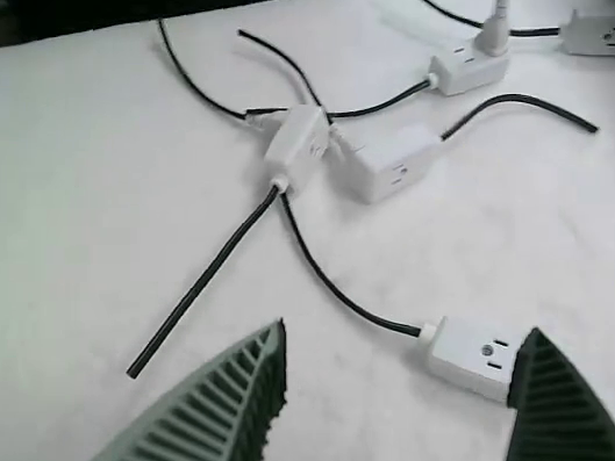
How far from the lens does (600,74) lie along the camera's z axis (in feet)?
1.017

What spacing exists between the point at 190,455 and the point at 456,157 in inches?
9.41

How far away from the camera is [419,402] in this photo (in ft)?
0.767

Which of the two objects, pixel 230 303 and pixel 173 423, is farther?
pixel 230 303

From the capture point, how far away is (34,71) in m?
0.328

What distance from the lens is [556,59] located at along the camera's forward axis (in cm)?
31.6

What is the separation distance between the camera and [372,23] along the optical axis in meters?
0.335

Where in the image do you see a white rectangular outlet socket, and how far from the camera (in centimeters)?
(474, 354), 23.0 centimeters

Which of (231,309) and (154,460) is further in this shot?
(231,309)

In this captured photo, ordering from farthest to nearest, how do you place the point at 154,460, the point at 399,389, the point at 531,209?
the point at 531,209, the point at 399,389, the point at 154,460

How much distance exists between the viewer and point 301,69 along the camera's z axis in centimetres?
32.2

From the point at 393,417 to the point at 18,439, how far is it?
0.544 feet

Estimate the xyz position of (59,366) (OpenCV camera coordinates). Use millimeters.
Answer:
(-116, 64, 247)

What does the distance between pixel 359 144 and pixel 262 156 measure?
0.055 m

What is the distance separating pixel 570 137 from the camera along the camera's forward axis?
0.292 m

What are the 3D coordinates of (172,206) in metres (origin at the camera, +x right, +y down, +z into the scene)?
(-0.072, -0.013, 0.283)

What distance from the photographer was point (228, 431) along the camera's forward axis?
0.093 m

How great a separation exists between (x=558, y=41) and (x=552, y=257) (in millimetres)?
145
